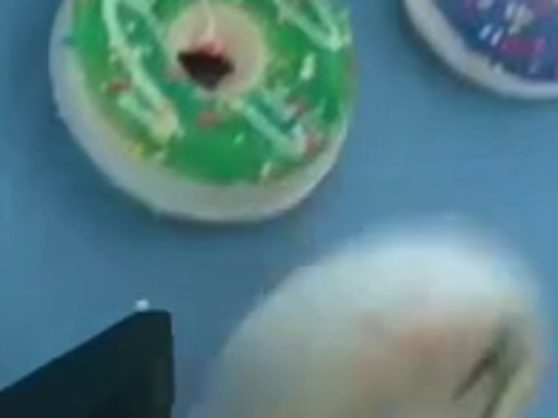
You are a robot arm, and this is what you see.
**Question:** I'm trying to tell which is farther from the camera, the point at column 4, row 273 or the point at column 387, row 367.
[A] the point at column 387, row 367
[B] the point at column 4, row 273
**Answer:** [B]

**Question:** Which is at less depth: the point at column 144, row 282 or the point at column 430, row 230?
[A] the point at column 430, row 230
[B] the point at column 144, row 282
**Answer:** [B]

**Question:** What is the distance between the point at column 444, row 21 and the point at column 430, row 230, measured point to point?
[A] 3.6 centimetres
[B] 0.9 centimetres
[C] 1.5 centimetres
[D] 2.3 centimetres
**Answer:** [A]

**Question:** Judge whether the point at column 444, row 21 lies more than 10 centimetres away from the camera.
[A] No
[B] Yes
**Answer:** [B]

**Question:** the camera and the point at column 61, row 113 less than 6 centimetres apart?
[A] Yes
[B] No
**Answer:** [B]

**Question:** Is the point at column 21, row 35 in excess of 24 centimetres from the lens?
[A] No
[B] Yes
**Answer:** [A]

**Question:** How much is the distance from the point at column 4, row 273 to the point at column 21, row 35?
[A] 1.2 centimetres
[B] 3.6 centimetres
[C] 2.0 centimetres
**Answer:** [B]

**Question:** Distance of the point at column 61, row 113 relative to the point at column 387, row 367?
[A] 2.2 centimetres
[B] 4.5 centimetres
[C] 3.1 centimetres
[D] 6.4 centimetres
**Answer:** [D]

